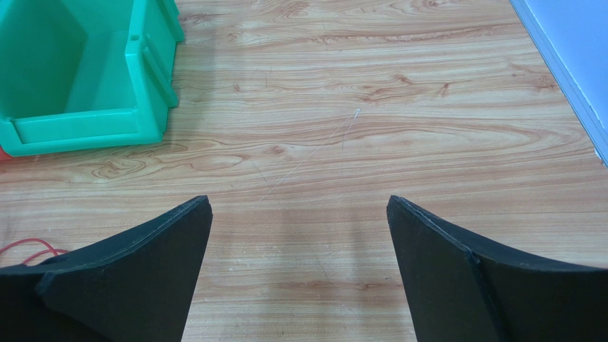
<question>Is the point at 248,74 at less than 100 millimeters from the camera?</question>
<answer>no</answer>
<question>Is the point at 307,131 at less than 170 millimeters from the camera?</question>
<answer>no</answer>
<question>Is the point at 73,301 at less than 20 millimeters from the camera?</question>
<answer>no</answer>
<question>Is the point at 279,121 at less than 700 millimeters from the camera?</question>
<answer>yes</answer>
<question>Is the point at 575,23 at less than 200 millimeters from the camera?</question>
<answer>no</answer>
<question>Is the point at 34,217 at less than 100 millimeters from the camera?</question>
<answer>no</answer>
